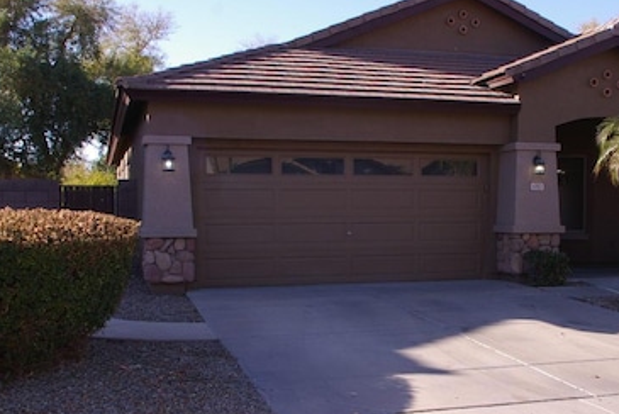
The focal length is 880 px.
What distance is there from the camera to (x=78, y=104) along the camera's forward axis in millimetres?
30945

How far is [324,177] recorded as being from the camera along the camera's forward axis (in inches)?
602

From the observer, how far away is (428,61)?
17.2 m

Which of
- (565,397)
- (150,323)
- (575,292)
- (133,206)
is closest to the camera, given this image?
(565,397)

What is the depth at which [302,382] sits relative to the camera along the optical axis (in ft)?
28.0

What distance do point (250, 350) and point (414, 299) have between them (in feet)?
13.9

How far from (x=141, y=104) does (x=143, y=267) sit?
109 inches

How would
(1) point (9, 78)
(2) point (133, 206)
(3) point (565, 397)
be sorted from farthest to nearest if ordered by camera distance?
(1) point (9, 78)
(2) point (133, 206)
(3) point (565, 397)

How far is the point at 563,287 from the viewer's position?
48.1ft

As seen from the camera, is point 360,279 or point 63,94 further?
point 63,94

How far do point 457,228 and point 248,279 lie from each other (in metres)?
3.88

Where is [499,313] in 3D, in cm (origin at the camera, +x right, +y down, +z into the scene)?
(270, 151, 1235)

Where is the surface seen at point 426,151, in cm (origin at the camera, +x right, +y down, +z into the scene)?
(209, -99, 1574)

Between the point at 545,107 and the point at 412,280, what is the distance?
386 centimetres

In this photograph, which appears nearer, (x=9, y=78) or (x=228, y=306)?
(x=228, y=306)

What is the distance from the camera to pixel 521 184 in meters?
15.2

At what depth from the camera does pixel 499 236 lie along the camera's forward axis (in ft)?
51.7

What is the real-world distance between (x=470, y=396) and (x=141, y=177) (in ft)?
30.3

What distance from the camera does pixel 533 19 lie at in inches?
700

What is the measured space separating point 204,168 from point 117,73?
927 inches

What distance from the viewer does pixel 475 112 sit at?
50.6 feet

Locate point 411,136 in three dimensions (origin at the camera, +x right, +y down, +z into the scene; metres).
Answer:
(1.77, -1.22, 15.33)

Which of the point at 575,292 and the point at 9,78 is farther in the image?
the point at 9,78
